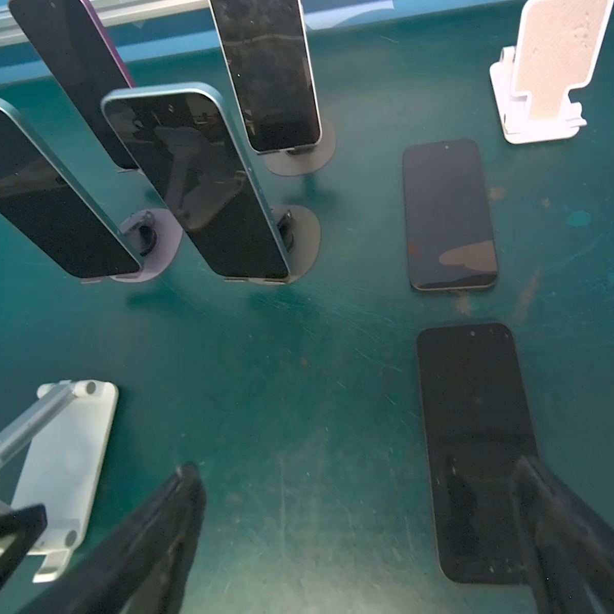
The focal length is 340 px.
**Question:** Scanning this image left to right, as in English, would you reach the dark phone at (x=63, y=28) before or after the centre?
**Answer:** before

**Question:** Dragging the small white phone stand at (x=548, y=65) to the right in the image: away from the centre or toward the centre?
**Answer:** away from the centre

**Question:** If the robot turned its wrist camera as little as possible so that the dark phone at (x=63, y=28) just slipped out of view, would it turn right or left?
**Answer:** right

